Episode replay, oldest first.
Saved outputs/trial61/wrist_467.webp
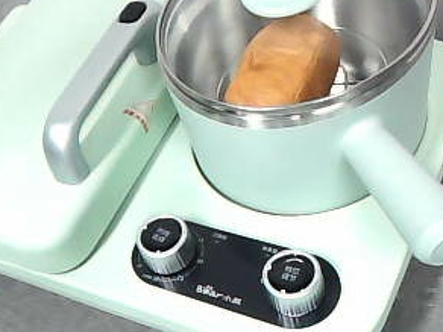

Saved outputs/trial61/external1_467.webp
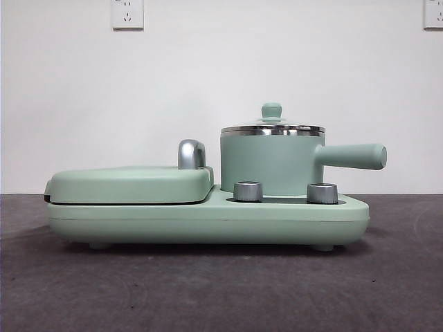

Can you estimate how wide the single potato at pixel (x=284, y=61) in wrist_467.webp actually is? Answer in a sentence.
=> From the image, the width of the single potato at pixel (x=284, y=61) in wrist_467.webp is estimated at 5.2 cm.
